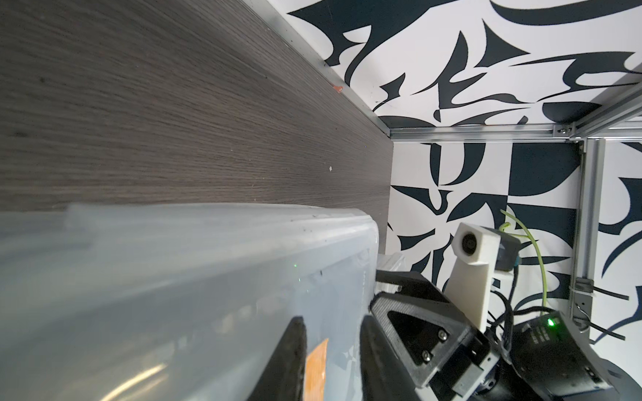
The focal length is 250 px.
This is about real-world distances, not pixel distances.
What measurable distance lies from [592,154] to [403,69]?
1.684ft

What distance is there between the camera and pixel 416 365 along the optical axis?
18.7 centimetres

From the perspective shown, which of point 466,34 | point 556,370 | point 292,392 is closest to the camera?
point 292,392

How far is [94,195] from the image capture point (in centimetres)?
12.5

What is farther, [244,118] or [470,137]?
[470,137]

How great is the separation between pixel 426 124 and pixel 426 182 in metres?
0.15

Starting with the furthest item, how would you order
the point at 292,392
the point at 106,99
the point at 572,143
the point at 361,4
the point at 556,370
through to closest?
the point at 572,143
the point at 361,4
the point at 556,370
the point at 106,99
the point at 292,392

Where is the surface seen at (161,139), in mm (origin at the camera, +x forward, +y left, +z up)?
(149, 96, 35)

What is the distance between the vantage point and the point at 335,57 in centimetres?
34.9

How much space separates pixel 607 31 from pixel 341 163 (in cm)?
34.1

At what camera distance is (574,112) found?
489mm

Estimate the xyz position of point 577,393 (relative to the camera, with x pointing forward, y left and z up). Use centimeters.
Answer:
(18.9, -19.9, -14.0)

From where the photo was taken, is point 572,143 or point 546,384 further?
point 572,143

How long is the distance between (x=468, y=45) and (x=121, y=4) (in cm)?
35.8

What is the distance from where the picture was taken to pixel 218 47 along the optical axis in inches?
7.02

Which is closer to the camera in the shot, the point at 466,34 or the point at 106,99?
the point at 106,99

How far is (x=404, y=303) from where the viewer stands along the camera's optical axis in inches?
7.20

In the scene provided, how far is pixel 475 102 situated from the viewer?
485 millimetres

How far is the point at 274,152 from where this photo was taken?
0.24m

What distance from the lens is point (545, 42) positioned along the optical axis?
29.0cm

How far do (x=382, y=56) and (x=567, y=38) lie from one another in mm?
217

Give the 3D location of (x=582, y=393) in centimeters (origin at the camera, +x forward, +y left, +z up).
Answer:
(18.7, -20.2, -13.9)

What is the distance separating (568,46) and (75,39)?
0.47m
